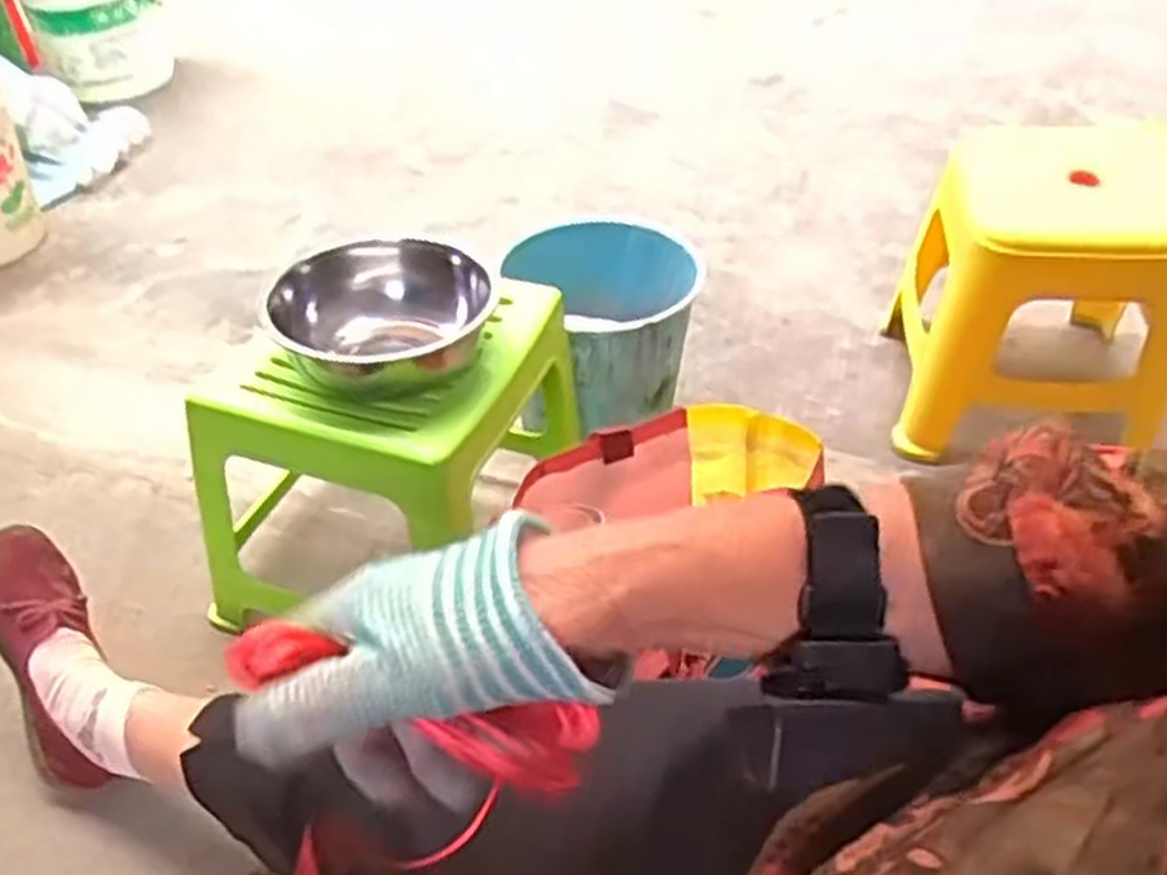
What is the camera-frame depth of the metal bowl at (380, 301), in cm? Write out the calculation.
Edge pixels: (265, 308), (493, 308)
True span across the line of sight ~ 20.3 cm
Span in the image = 493 - 265 = 228 px
Focal length ~ 1030 px
Depth = focal length * true span / span in the image = 1030 * 20.3 / 228 = 91.7 cm
